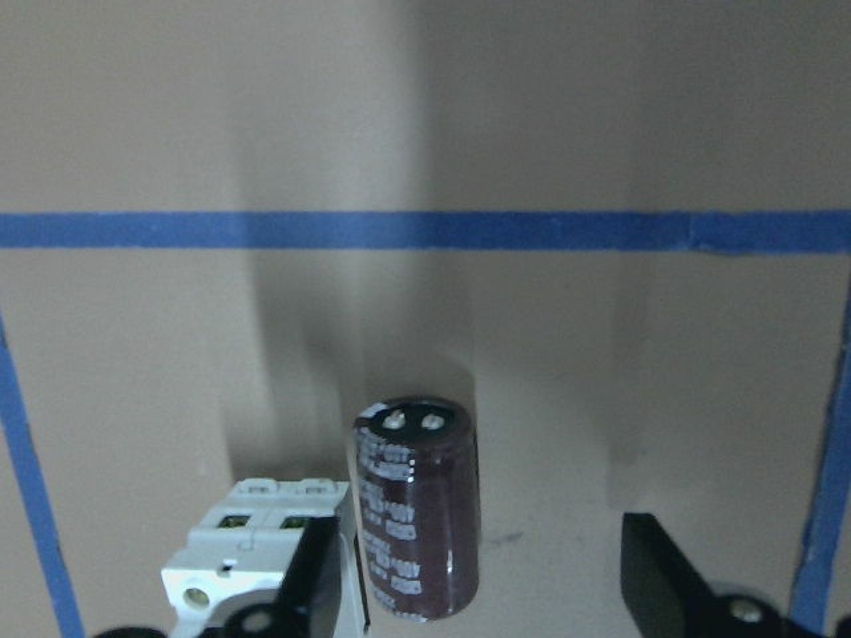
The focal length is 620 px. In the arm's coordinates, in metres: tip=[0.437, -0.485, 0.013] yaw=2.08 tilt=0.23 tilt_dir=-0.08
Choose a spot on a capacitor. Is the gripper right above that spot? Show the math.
Capacitor: pixel (414, 512)
Where the gripper would land: (479, 513)
Gap right in the picture ≈ -0.017 m
Gap up in the picture ≈ 0.006 m
Picture right, in the arm's axes = (cos(yaw), sin(yaw)) = (cos(2.08), sin(2.08)) = (-0.487, 0.873)
Picture up, in the arm's axes = (-sin(yaw), cos(yaw)) = (-0.873, -0.487)
Move = gap right * picture right + gap up * picture up = -0.017 * (-0.487, 0.873) + 0.006 * (-0.873, -0.487) = (0.003, -0.018) m
Target = tip + move = (0.437, -0.485) + (0.003, -0.018) = (0.440, -0.503) m
Length of the move = sqrt(0.003^2 + (-0.018)^2) = 0.018 m
Lined up (within 0.02 m)? 0.018 < 0.02, so yes
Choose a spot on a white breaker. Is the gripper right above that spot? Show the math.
White breaker: pixel (251, 560)
Where the gripper would land: (479, 513)
Gap right in the picture ≈ -0.058 m
Gap up in the picture ≈ -0.003 m
Picture right, in the arm's axes = (cos(yaw), sin(yaw)) = (cos(2.08), sin(2.08)) = (-0.487, 0.873)
Picture up, in the arm's axes = (-sin(yaw), cos(yaw)) = (-0.873, -0.487)
Move = gap right * picture right + gap up * picture up = -0.058 * (-0.487, 0.873) + (-0.003) * (-0.873, -0.487) = (0.031, -0.049) m
Target = tip + move = (0.437, -0.485) + (0.031, -0.049) = (0.468, -0.534) m
Length of the move = sqrt(0.031^2 + (-0.049)^2) = 0.058 m
Lined up (within 0.02 m)? 0.058 >= 0.02, so no
